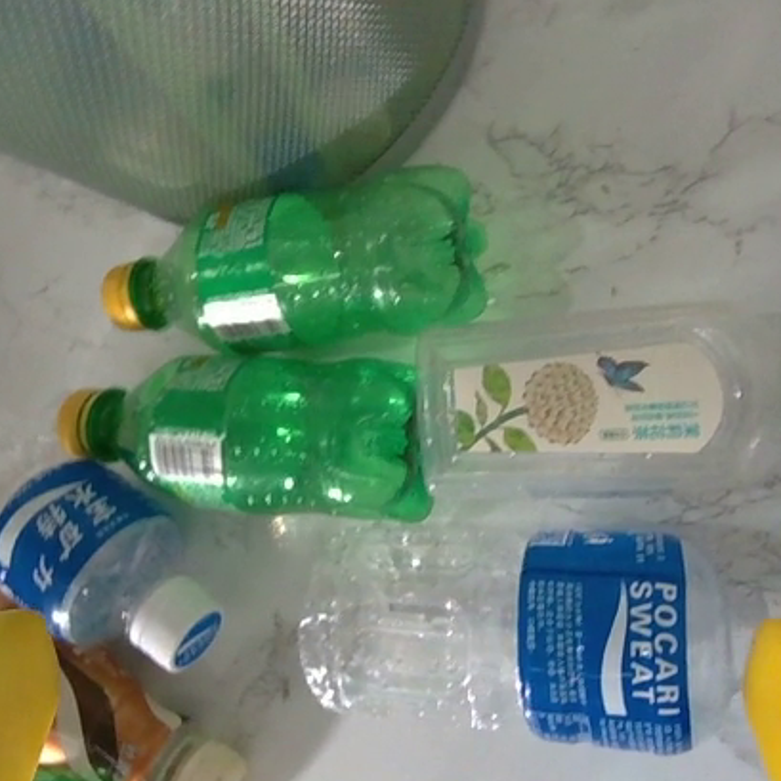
If you had to point to where the yellow cap at pixel (115, 291) isn't, would you point left or right of centre? Return JSON. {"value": "right"}
In a left-right flipped copy of this picture, which side would the Pocari Sweat bottle at pixel (81, 548) be on relative to the green bottle at pixel (285, 272), left or right? Return JSON. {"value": "right"}
If the yellow cap at pixel (115, 291) were exchanged with the green bottle at pixel (285, 272), would the yellow cap at pixel (115, 291) have to travel rightward in the camera's view? Return JSON. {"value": "yes"}
Would a line sliding down from the top of the photo reach the Pocari Sweat bottle at pixel (81, 548) before the yellow cap at pixel (115, 291)? Return JSON. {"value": "no"}
